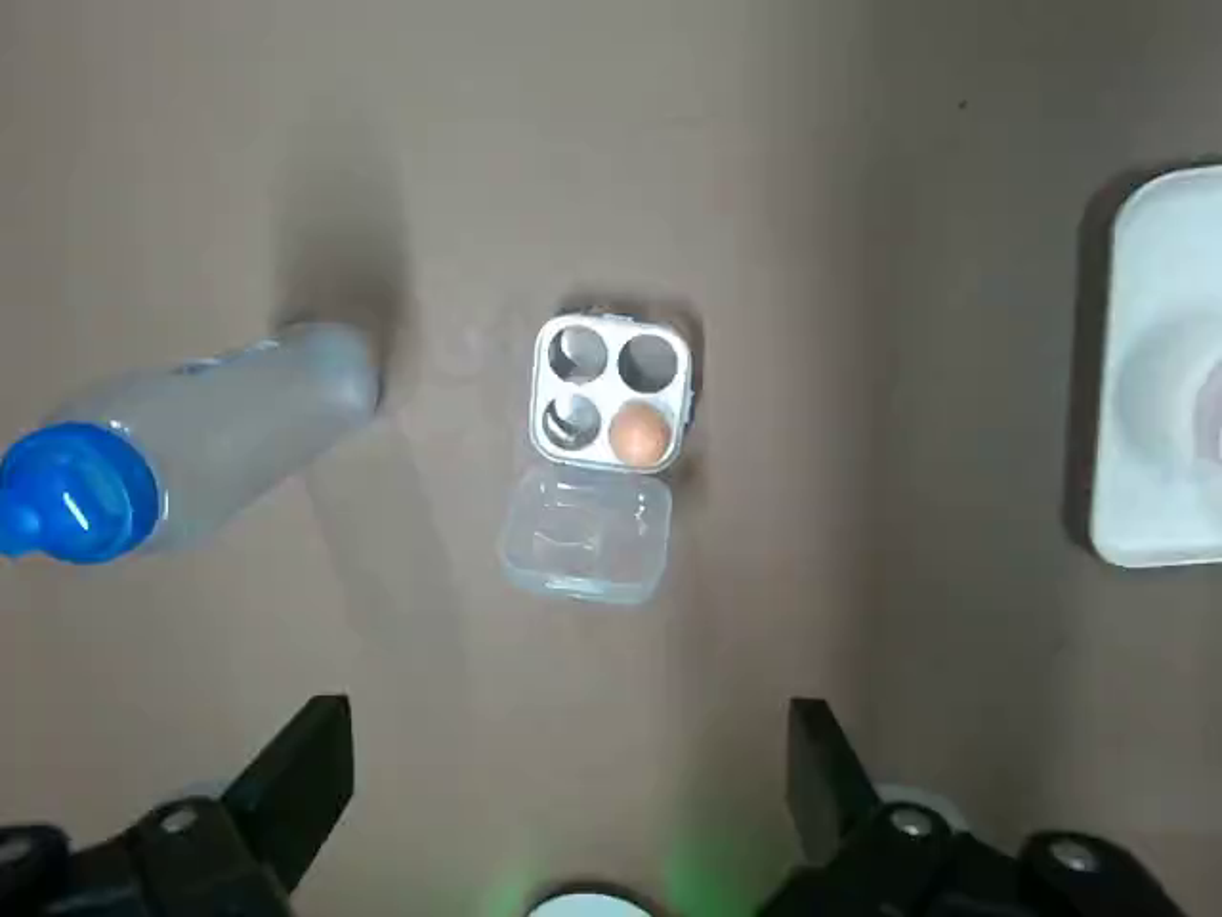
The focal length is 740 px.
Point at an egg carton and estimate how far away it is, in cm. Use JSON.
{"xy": [600, 363], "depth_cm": 51.1}
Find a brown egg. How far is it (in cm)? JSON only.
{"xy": [638, 434], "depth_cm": 48.5}
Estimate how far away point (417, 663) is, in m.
0.618
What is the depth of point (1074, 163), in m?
0.461
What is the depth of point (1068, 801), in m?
0.604
